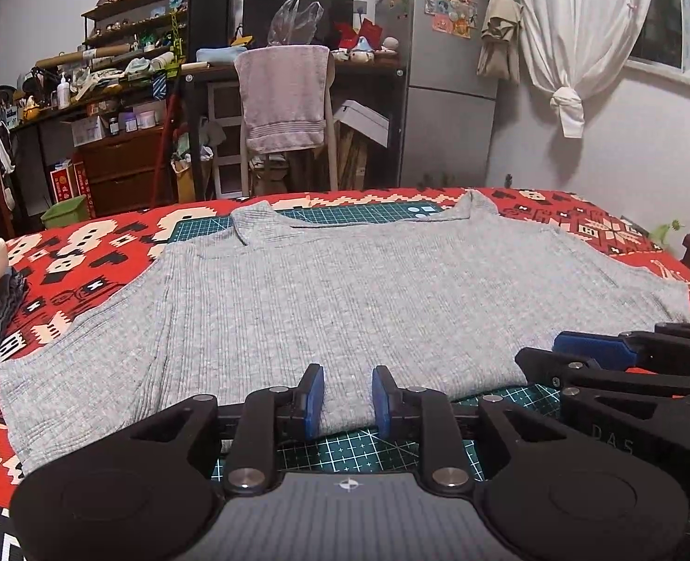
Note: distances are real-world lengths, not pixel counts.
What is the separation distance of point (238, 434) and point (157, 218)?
1.229 feet

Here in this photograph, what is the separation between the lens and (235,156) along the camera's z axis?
5.714 ft

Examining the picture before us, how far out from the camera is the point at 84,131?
1.256 meters

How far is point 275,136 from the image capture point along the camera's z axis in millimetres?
1093

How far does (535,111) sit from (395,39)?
2.526 ft

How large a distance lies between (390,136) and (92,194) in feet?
5.185

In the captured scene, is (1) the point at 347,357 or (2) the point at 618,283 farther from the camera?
(2) the point at 618,283

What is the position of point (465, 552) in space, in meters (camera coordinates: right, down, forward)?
(0.018, 0.042, 0.039)

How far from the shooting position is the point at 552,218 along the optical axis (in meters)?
0.409

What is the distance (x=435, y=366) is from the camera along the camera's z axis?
0.183m

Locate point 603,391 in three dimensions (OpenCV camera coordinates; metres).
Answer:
(0.098, 0.041, 0.099)

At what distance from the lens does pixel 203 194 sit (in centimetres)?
150.3

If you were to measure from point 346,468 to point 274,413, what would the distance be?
65mm

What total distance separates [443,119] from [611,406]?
5.618 feet

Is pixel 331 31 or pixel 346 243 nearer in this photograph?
pixel 346 243

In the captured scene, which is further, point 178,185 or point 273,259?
point 178,185

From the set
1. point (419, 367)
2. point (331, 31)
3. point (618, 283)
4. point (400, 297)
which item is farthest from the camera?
point (331, 31)

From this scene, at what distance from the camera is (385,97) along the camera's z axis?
154.8 centimetres

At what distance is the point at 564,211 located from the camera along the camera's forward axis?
43.8 centimetres

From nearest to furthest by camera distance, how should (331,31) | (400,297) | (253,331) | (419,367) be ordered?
(419,367) < (253,331) < (400,297) < (331,31)

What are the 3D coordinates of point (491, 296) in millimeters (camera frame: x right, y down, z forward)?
(108, 11, 240)

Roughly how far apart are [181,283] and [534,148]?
5.717 feet

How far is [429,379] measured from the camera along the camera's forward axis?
17.5 centimetres
